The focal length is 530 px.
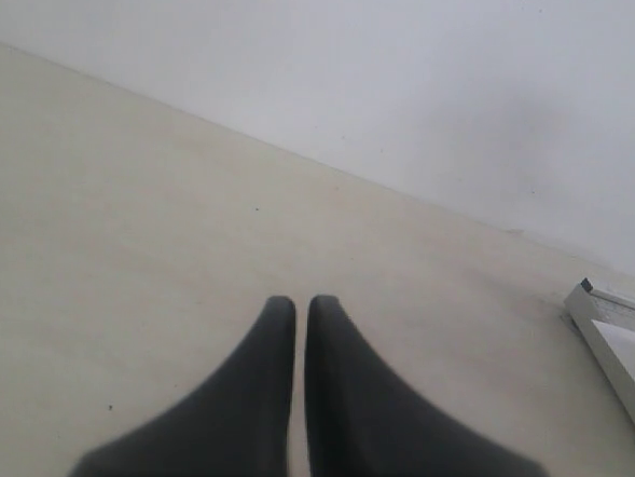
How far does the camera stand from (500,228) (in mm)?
740

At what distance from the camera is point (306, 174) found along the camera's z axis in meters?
0.668

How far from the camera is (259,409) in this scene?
0.070 metres

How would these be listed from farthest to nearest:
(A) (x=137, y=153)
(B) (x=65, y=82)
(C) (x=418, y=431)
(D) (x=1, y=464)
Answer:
(B) (x=65, y=82) → (A) (x=137, y=153) → (D) (x=1, y=464) → (C) (x=418, y=431)

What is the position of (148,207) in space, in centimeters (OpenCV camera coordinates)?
(-15.7, -2.9, 48.9)

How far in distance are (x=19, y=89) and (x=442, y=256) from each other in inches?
20.08

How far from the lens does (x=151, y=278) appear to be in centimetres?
41.6

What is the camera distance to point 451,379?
452mm

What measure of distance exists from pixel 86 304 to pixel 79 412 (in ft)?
0.285

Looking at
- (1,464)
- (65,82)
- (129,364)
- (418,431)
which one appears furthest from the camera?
(65,82)

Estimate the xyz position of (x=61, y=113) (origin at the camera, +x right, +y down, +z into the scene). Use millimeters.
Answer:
(-276, -135, 567)

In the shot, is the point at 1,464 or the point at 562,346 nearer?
the point at 1,464

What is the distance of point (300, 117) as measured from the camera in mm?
667

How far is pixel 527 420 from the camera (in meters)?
0.447

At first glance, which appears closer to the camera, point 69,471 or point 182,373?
point 69,471

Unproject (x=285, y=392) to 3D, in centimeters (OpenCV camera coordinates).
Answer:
(-0.5, 2.2, 7.6)

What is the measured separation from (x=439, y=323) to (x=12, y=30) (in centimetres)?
59.8

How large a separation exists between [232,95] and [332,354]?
2.005 feet

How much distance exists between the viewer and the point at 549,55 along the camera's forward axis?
60.3 centimetres

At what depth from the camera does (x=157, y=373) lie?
1.145 ft

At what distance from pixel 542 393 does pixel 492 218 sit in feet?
0.992

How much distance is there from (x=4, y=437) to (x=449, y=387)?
31.5 cm

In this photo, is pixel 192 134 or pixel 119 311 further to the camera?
pixel 192 134
